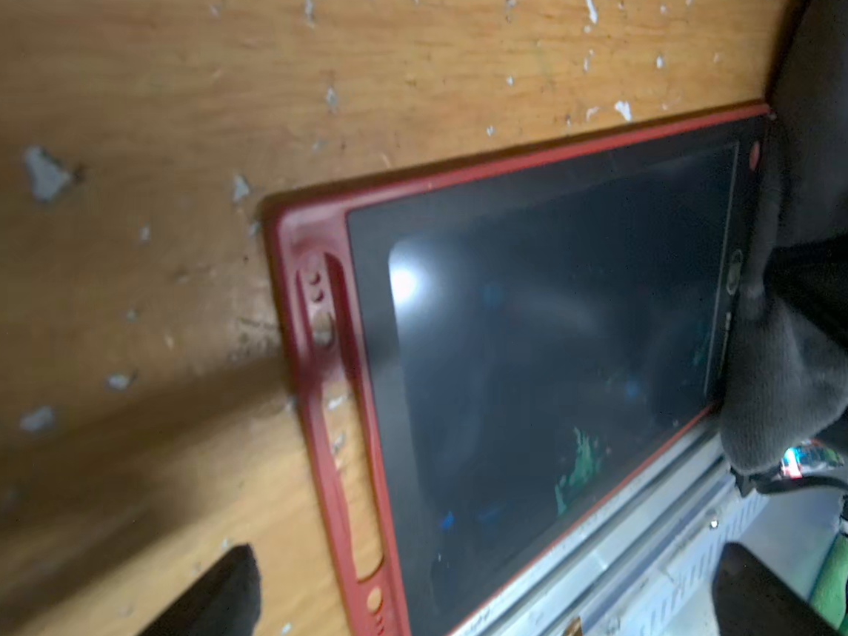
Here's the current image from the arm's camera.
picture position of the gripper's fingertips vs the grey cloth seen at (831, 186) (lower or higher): Lower.
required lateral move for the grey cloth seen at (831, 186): Right.
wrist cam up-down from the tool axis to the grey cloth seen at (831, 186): Up: 24 millimeters.
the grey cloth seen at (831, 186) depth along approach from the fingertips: 157 millimeters.
